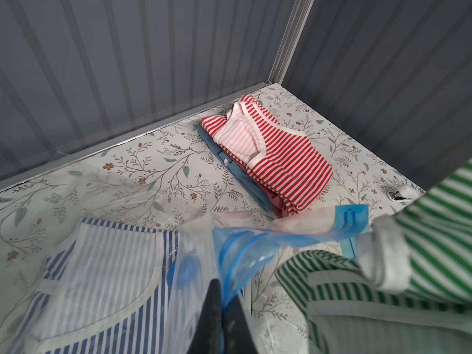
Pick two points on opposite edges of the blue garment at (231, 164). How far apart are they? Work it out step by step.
Real size ≈ 24.7 cm
Edge pixels: (197, 127), (271, 209)
Size in the image = sqrt((271 - 197)^2 + (209 - 127)^2) = 110 px
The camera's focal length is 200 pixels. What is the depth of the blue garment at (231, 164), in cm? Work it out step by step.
Depth = focal length * real size / size in the image = 200 * 24.7 / 110 = 44.9 cm
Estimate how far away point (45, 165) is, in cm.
37.7
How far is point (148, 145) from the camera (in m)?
0.446
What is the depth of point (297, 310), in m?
0.307
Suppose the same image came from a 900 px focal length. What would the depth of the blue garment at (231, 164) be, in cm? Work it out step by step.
Depth = focal length * real size / size in the image = 900 * 24.7 / 110 = 202.1 cm
